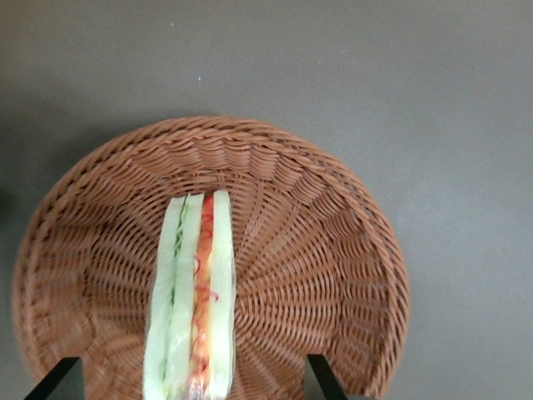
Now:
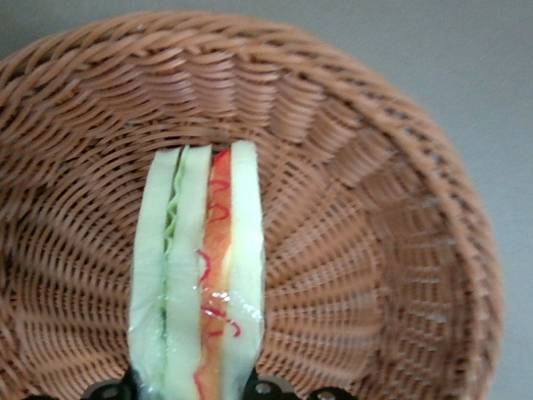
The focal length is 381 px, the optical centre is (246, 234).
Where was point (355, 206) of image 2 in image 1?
[312, 218]
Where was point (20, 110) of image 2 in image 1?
[98, 180]
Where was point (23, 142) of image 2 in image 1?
[97, 197]
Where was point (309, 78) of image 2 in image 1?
[268, 147]
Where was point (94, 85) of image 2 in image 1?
[140, 161]
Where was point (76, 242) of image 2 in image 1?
[130, 258]
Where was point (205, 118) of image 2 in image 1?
[208, 170]
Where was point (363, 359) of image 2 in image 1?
[330, 322]
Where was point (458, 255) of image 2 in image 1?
[373, 244]
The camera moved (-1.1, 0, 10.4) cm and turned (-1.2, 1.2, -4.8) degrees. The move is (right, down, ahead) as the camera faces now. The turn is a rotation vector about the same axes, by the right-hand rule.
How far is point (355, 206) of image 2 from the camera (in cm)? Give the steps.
Same point in image 1: (312, 218)
Lens distortion: small
Without the rotation = (312, 218) rotated by (1.2, -1.2, 4.8) degrees = (305, 215)
Disparity in x = 305 - 355 = -50 px
Pixels from centre = 305 - 246 = 59 px
Depth = (focal length · move right - pixels from centre · move ahead) / disparity = (381 · (-1.1) - 59 · 10.4) / (-50) = (-419.1 - 613.6) / (-50) = -1032.7 / (-50) = 20.7 cm
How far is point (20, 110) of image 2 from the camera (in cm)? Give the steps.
Same point in image 1: (98, 180)
Lens distortion: small
Without the rotation = (98, 180) rotated by (1.2, -1.2, 4.8) degrees = (94, 159)
Disparity in x = 94 - 20 = 74 px
Pixels from centre = 94 - 246 = -152 px
Depth = (focal length · move right - pixels from centre · move ahead) / disparity = (381 · (-1.1) - (-152) · 10.4) / 74 = (-419.1 - (-1580.8)) / 74 = 1161.7 / 74 = 15.7 cm
